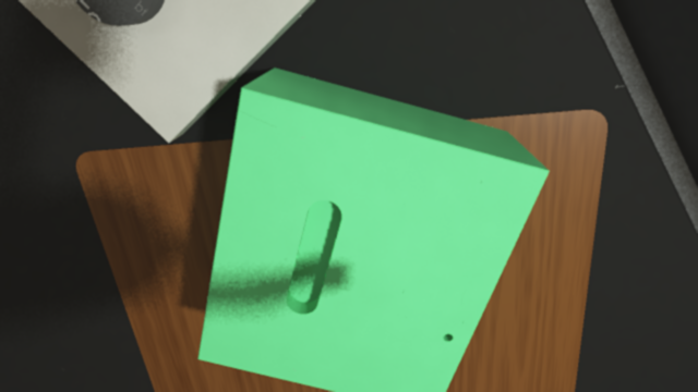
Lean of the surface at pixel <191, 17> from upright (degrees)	90
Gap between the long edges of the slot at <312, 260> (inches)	0.6
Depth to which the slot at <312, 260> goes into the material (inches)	0.4
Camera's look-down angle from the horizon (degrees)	67
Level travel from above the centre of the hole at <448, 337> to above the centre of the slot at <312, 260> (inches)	3.2
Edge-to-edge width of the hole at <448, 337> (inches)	0.2
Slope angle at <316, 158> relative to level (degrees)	0
